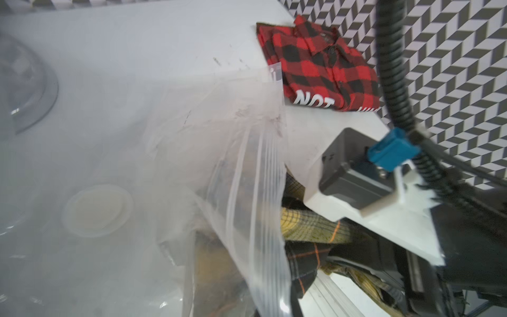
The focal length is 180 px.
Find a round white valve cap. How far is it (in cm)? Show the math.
Location: (97, 211)
Edge pixels: (90, 187), (104, 235)
Apparent size = √((104 - 90)² + (235 - 187)²) = 50 px
True size ≈ 5.8 cm
Depth = focal length × true size / apparent size = 180 × 5.8 / 50 = 20.9 cm
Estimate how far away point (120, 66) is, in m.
0.277
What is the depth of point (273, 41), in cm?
38.3
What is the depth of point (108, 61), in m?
0.273
